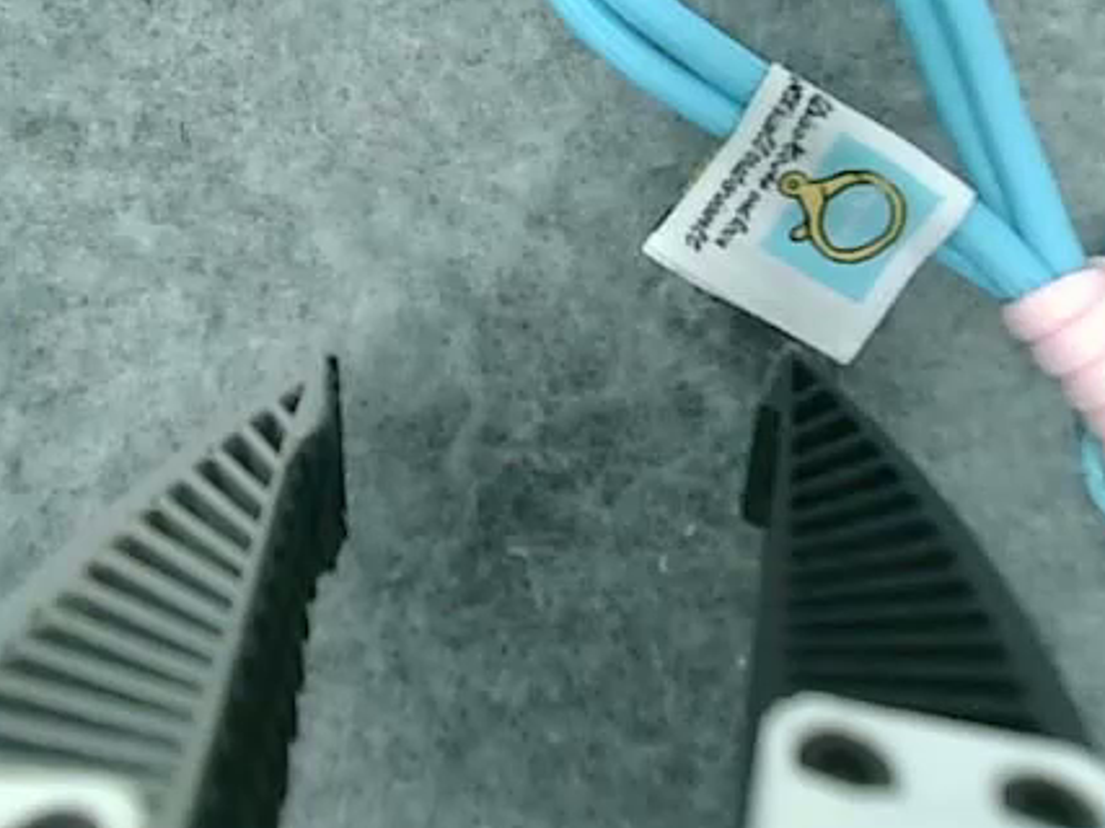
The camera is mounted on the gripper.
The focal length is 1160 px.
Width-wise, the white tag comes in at three centimetres.
